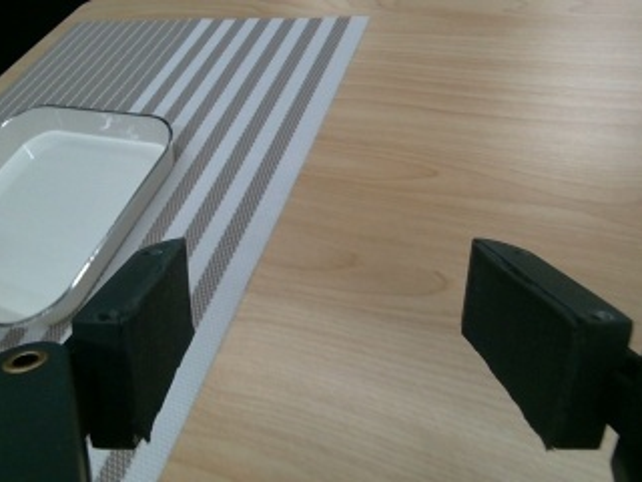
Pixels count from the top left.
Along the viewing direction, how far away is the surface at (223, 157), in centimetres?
26.4 centimetres.
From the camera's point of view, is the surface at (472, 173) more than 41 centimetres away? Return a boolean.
False
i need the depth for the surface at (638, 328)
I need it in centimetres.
17.1 centimetres.
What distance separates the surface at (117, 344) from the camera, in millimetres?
66 millimetres.
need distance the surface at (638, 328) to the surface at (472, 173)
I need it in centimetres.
9.6 centimetres.
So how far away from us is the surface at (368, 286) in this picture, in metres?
0.198 metres.
